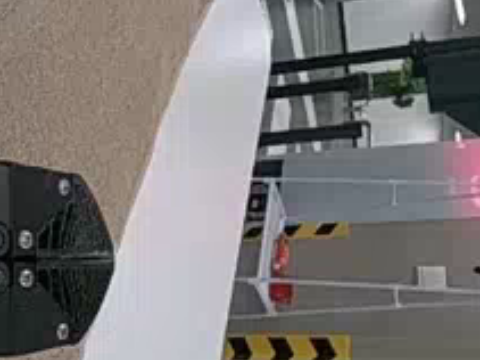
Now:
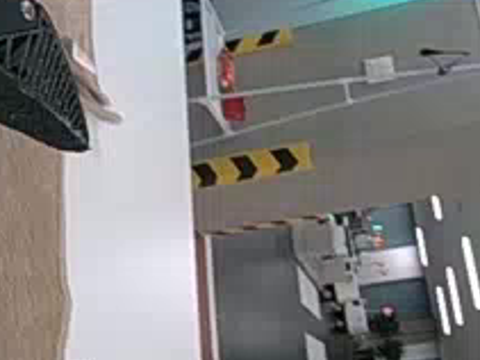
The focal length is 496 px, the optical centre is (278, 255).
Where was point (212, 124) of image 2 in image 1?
[257, 302]
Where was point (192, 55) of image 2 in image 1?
[251, 232]
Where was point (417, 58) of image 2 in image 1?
[471, 274]
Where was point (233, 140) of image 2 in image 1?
[275, 320]
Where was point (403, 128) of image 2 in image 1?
[450, 341]
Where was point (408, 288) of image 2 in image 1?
out of view
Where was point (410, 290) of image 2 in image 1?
out of view
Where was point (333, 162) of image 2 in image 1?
out of view
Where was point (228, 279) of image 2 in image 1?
out of view
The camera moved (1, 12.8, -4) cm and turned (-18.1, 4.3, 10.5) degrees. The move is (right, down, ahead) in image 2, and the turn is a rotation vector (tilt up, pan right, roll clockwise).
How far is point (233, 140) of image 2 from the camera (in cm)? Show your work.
In image 1: (275, 320)
Lens distortion: small
Without the rotation = (275, 320) rotated by (18.1, -4.3, -10.5) degrees = (235, 166)
Shift in y = 166 - 140 = 26 px
Pixels from centre = 166 - 255 = -89 px
Depth = (focal length * move down - pixels from centre * move ahead) / shift = (496 * 12.8 - (-89) * (-4)) / 26 = (6348.8 - 356) / 26 = 5992.8 / 26 = 230.5 cm
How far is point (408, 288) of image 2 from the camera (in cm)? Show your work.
In image 1: out of view, so can't triangulate
Estimated depth ~ 1226.1 cm
